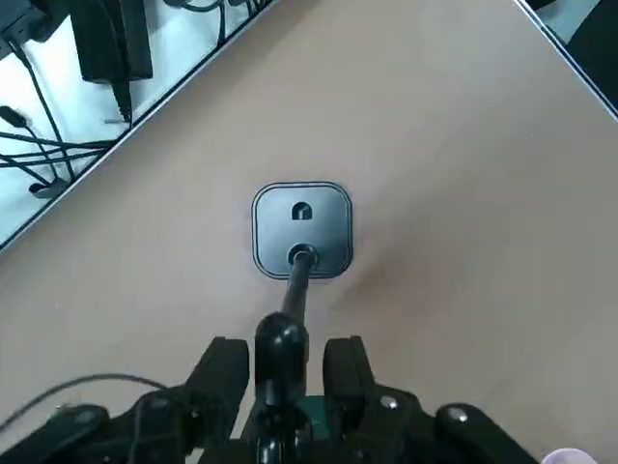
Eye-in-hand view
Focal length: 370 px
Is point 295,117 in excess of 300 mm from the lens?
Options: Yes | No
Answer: Yes
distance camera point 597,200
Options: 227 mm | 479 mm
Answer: 479 mm
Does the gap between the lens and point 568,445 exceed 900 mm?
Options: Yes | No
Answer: No
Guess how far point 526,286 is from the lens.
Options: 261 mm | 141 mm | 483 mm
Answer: 483 mm
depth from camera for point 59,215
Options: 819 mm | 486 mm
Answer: 486 mm
